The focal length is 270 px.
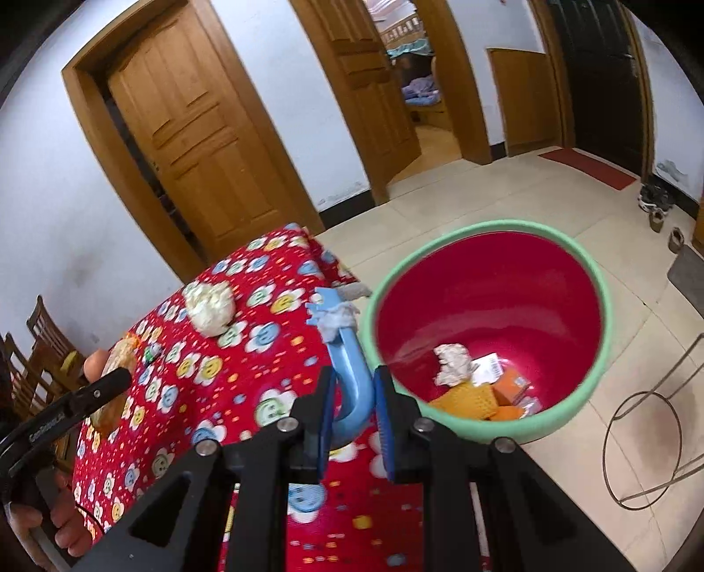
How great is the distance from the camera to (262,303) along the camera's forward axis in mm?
298

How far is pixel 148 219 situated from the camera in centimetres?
118.7

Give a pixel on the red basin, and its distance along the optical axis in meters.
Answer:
(489, 308), 0.351 meters

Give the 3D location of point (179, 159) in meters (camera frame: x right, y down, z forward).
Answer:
(-1.125, -0.952, 1.297)

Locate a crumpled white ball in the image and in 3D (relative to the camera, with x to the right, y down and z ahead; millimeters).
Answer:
(209, 305), at (-161, -1, 272)

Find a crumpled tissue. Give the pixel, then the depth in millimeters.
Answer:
(450, 362), 368 millimeters

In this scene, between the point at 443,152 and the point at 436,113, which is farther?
the point at 436,113

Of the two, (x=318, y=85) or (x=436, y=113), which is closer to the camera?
(x=318, y=85)

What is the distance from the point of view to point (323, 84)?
1.052 metres

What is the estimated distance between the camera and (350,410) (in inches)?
4.14

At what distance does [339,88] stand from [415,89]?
9.520 feet

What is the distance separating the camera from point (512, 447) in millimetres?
62

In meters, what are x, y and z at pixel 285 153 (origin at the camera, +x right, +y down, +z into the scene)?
(-0.359, -0.818, 1.252)

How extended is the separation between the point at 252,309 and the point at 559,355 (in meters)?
0.386

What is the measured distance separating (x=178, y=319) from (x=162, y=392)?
0.143 metres

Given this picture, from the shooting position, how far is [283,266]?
0.340m

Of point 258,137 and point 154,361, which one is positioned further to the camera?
point 258,137

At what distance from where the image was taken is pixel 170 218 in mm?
1419

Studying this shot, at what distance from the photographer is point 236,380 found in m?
0.227

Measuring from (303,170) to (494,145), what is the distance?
1.386 m

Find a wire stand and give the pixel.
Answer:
(647,422)
